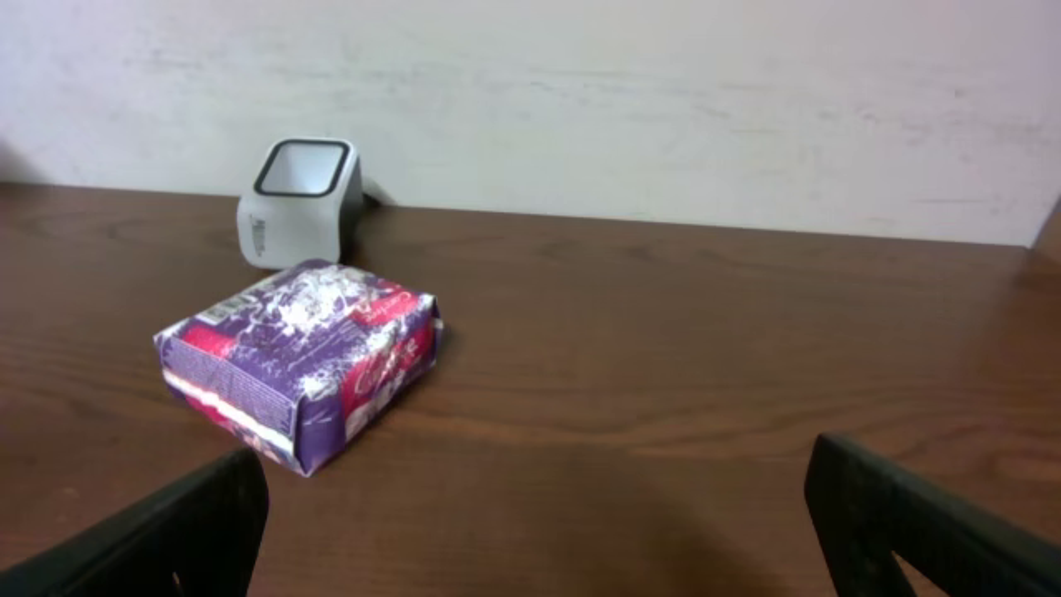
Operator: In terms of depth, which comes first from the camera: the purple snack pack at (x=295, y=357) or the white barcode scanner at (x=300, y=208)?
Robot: The purple snack pack
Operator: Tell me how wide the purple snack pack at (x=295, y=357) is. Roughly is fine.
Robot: 125 millimetres
